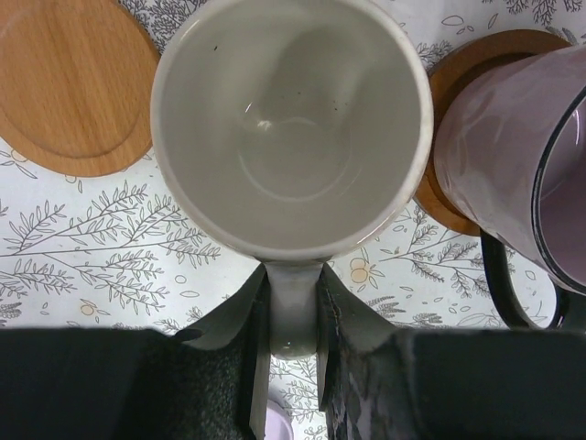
Give me the range from the camera to the point at (355,29). Measure in cm. Digits only.
10.8
farther from camera: the point at (253,243) or the point at (40,251)?
point at (40,251)
Q: distance between the point at (355,29) and the point at (253,243)? Measure in cm. Digits only.
7.2
Estimate depth: the point at (236,95). Measure in cm. Digits only.
13.2
How much distance separates the camera from the point at (474,73)? Measure in cm. Digits only.
17.8
How far does the camera sit from the point at (297,406)? Measure in cm. Digits only.
25.5
